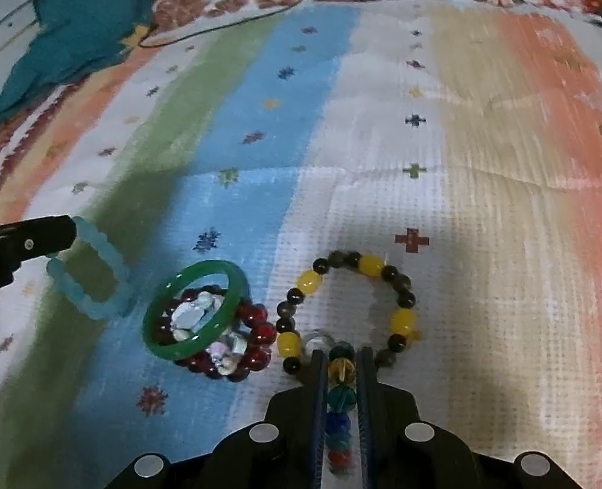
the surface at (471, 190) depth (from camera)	22 cm
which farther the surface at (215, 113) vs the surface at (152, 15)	The surface at (152, 15)
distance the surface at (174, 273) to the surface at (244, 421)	11 cm
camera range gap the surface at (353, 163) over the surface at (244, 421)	9 cm
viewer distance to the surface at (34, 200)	36 cm
